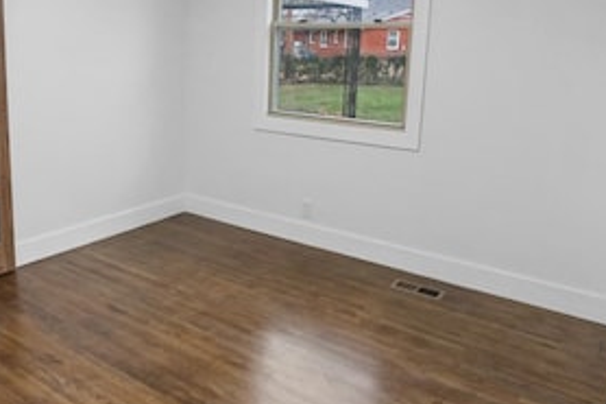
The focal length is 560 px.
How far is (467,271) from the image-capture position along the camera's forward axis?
3.90 m

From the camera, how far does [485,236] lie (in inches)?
150

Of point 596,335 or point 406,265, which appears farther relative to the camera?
point 406,265

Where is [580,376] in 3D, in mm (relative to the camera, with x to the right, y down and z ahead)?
(1281, 808, 3015)

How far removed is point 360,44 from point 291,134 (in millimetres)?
853

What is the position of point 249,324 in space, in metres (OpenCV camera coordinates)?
(-0.33, 0.67, 3.20)

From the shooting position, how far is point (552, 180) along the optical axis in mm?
3548

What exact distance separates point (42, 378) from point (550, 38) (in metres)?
3.26

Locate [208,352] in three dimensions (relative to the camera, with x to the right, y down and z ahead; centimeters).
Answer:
(-51, 75, 289)

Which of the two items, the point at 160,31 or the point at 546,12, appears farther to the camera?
the point at 160,31

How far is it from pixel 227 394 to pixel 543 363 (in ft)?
5.26

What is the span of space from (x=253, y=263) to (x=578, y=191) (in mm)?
2049

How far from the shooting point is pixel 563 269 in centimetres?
363

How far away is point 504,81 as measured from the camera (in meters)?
3.56

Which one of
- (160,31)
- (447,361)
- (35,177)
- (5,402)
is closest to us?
(5,402)

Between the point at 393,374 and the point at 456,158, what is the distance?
1546 millimetres

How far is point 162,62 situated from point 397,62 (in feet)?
6.33

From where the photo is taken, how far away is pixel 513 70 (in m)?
3.52

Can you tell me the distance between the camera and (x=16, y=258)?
11.9 feet

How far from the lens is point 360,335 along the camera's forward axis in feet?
10.5

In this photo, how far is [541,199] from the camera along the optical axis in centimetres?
360

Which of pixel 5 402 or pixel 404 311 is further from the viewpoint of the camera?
pixel 404 311

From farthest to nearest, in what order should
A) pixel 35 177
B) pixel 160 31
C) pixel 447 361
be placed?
1. pixel 160 31
2. pixel 35 177
3. pixel 447 361
